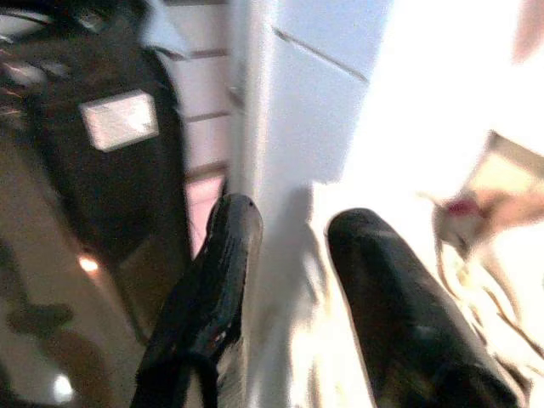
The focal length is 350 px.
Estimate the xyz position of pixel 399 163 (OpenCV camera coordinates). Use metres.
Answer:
(0.109, -0.030, 0.293)

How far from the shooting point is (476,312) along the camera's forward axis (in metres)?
0.234

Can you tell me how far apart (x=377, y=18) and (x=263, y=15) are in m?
0.117

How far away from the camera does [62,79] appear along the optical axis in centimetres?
29.0

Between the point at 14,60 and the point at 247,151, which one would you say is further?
the point at 247,151

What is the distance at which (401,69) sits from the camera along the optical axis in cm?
21.7

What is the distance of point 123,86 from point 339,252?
11.97 inches

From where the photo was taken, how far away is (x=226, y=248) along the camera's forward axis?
0.231 ft

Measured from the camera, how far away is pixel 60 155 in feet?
1.056

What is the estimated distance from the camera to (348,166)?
0.271 metres

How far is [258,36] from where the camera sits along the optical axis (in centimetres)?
29.8

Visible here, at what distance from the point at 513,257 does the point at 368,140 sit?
0.126 meters

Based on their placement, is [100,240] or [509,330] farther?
[100,240]

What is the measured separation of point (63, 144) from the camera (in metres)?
0.318

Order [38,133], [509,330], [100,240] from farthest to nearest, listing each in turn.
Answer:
[100,240] → [38,133] → [509,330]

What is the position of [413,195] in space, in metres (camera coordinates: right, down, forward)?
(0.142, -0.004, 0.342)

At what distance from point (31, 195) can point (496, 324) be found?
40.3 cm

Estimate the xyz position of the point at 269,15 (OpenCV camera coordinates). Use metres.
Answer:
(-0.001, -0.151, 0.282)

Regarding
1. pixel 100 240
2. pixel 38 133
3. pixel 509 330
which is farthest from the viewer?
pixel 100 240

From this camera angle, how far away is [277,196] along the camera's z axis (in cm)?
37.5

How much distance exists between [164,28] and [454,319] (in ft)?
1.168

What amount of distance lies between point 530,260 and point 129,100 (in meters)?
0.353

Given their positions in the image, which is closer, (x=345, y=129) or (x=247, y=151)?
(x=345, y=129)
